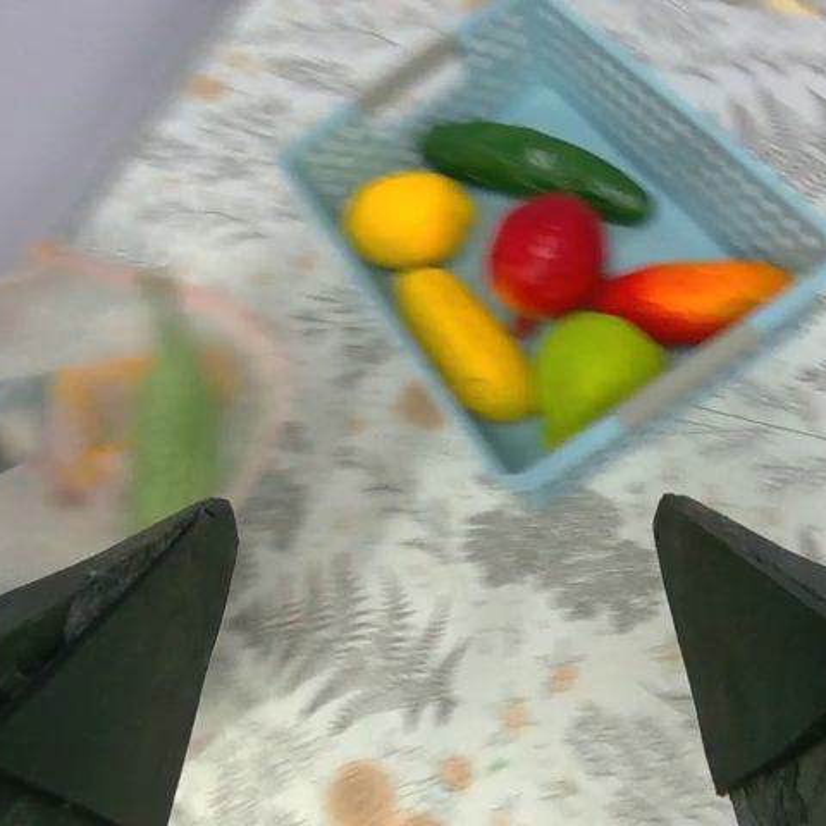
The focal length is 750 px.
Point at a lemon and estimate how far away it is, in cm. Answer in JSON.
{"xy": [406, 219], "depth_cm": 47.6}
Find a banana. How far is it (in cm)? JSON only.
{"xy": [467, 345], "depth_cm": 43.8}
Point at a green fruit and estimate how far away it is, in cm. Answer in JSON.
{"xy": [592, 363], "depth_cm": 39.0}
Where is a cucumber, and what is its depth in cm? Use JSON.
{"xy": [536, 157], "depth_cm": 48.1}
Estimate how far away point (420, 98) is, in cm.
55.5
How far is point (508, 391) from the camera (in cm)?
43.2
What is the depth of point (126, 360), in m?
0.30
